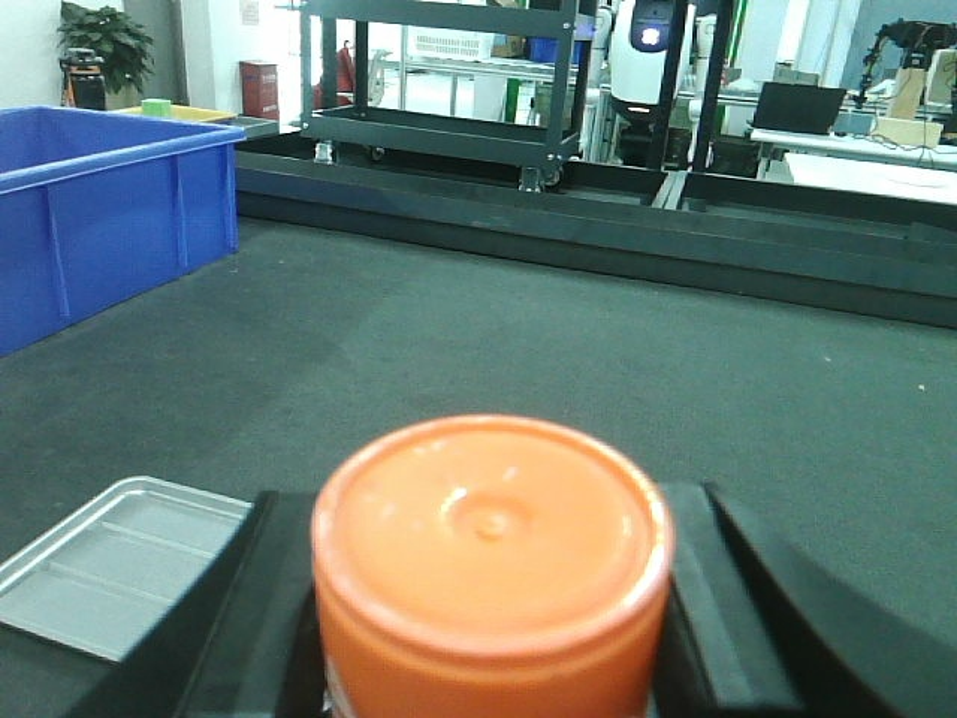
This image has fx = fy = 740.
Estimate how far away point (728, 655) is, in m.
0.07
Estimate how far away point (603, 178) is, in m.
1.97
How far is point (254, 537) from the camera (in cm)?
9.4
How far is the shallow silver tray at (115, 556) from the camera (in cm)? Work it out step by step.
Actual size ≈ 13.8 cm
Endpoints: (37, 635), (186, 486)
Apparent size = sqrt((186 - 37)^2 + (635 - 486)^2) = 211 px
Depth = focal length * actual size / apparent size = 740 * 13.8 / 211 = 48.4 cm
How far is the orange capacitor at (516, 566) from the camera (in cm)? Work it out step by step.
Actual size ≈ 4.0 cm
Endpoints: (314, 566), (669, 566)
Apparent size = 669 - 314 = 355 px
Depth = focal length * actual size / apparent size = 740 * 4.0 / 355 = 8.3 cm
